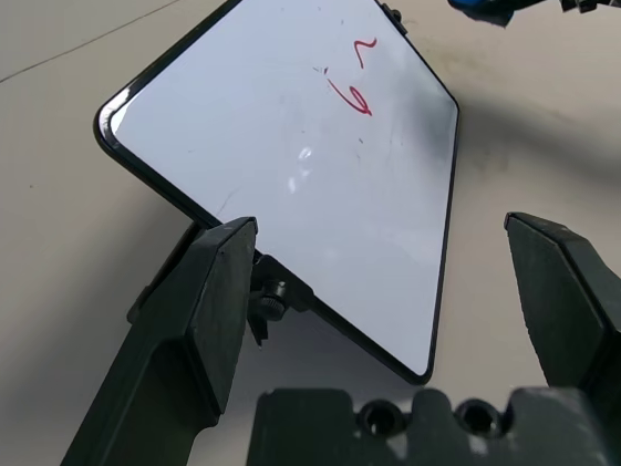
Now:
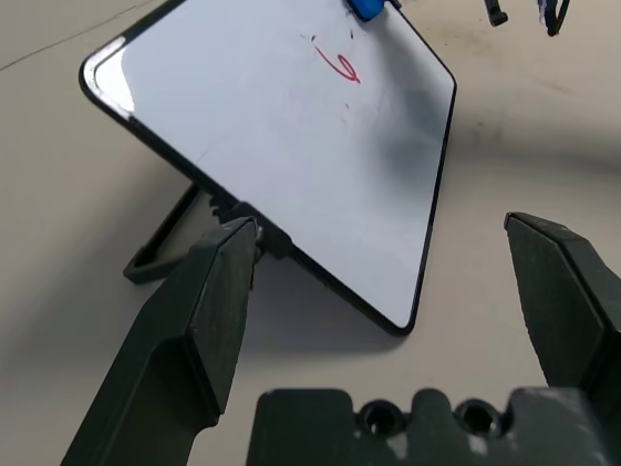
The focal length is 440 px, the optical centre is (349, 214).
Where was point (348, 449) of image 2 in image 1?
on the gripper
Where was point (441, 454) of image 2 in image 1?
on the gripper
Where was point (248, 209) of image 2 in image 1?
[268, 262]
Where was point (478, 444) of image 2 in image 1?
on the gripper
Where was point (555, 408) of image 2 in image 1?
on the gripper
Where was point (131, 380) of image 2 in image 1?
on the gripper
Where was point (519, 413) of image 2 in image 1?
on the gripper
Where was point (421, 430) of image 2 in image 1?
on the gripper
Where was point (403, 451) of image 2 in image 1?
on the gripper
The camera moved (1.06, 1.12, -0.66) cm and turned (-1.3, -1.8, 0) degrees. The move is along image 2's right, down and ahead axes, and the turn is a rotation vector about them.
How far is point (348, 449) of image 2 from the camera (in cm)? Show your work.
In image 1: it moves with the camera, so can't triangulate
Depth ≈ 5.6 cm
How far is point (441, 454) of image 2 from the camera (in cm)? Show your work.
In image 1: it moves with the camera, so can't triangulate
Depth ≈ 5.4 cm
